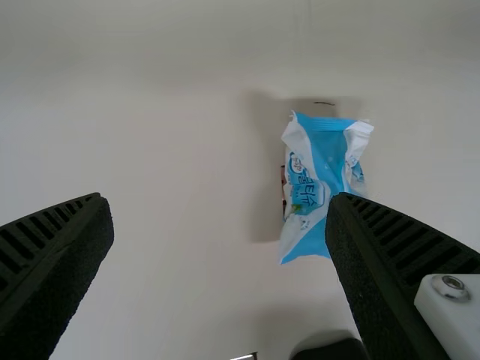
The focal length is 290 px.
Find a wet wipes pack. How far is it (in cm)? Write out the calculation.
Location: (325, 146)
Edge pixels: (311, 254), (329, 117)
Apparent size = sqrt((329 - 311)^2 + (254 - 117)^2) = 138 px
Real size: about 11.5 cm
Distance from the camera = focal length * real size / apparent size = 290 * 11.5 / 138 = 24.2 cm
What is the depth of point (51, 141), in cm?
22.3
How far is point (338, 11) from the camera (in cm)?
28.1
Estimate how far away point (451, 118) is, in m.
0.338
